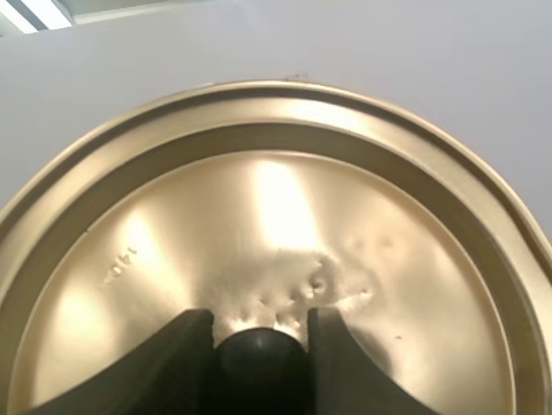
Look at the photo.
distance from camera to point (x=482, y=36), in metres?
0.367 metres

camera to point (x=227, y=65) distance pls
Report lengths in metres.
0.356 metres

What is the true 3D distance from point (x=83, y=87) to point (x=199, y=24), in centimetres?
8.8 centimetres

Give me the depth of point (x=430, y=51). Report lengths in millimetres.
363 millimetres

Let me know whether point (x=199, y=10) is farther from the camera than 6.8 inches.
Yes

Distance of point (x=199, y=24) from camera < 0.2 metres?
No

